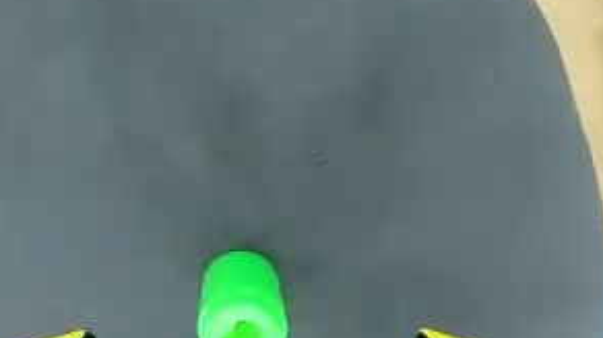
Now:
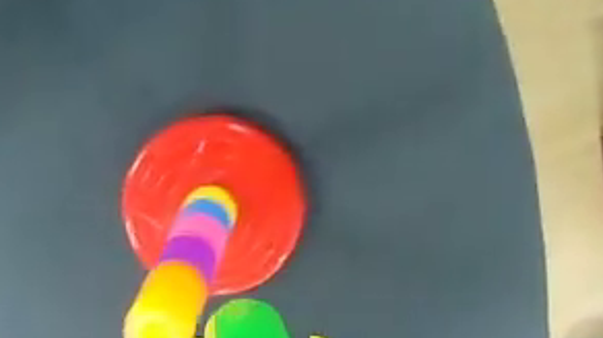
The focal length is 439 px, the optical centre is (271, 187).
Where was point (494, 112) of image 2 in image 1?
[560, 327]
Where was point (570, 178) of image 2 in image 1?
hidden
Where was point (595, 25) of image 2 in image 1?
[598, 38]
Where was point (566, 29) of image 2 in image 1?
[568, 51]
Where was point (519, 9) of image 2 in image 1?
hidden
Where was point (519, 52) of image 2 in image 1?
hidden
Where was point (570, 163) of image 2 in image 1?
hidden
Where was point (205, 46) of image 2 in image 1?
out of view
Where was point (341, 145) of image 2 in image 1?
out of view
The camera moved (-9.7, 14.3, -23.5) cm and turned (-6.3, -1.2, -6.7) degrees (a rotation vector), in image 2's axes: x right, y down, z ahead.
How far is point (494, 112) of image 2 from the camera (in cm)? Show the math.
Same point in image 1: (560, 327)
Lens distortion: too large to triangulate
Depth by eye ≈ 40.9 cm
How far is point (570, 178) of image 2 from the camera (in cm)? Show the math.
Same point in image 1: hidden, so can't triangulate
Depth by eye ≈ 120.7 cm
